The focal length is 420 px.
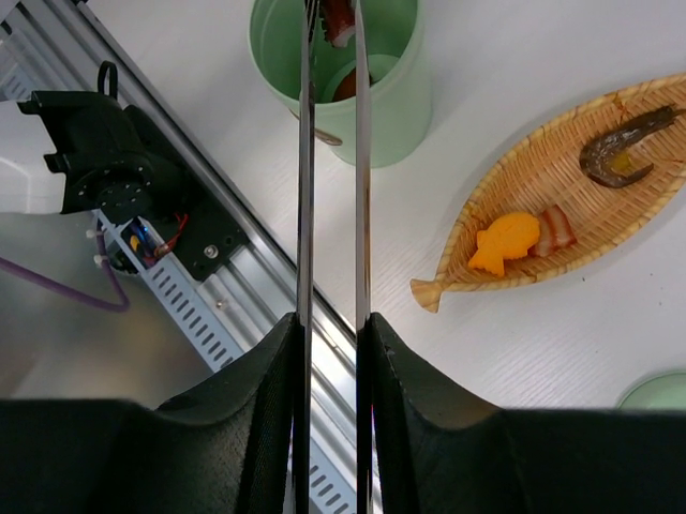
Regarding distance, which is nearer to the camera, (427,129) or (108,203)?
(108,203)

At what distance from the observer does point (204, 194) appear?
1.384ft

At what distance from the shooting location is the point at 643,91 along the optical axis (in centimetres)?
30.3

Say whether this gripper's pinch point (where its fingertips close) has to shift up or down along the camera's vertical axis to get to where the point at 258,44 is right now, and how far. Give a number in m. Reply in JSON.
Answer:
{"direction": "up", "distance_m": 0.157}

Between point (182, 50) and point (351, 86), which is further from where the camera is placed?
point (182, 50)

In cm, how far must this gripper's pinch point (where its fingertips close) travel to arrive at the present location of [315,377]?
26.8

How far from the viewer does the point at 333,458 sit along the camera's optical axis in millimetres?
395

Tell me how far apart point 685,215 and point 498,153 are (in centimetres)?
15.1

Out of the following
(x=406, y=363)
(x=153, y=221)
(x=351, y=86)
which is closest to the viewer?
(x=406, y=363)

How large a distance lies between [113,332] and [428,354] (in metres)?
0.34

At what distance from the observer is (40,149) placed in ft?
0.91

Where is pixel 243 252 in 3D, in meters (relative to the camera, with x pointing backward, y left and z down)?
(-0.419, 0.099, -0.009)

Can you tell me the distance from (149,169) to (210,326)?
0.17 metres

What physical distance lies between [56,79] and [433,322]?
1.634 feet

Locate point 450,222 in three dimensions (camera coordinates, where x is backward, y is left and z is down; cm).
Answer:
(-37.2, -9.5, -3.4)

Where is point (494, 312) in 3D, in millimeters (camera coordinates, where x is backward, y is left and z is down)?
(-362, -131, 44)

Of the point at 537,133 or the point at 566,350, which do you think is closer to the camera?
the point at 537,133

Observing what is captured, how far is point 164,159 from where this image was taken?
0.40 meters

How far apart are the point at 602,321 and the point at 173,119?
17.86 inches

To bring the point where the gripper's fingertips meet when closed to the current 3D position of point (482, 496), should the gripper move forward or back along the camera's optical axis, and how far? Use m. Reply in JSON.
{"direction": "back", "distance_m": 0.110}

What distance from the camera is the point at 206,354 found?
0.42 metres

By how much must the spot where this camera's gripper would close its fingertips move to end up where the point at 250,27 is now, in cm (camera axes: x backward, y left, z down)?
(-10.7, 5.3, -16.4)

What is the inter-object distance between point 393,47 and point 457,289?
8.18 inches

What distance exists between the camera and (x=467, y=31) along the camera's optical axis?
0.37m

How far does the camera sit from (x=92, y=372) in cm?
46.4

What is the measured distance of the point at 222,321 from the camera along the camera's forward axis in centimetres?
42.1

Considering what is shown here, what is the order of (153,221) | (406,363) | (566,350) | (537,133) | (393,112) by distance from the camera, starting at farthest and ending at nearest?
1. (153,221)
2. (566,350)
3. (537,133)
4. (393,112)
5. (406,363)
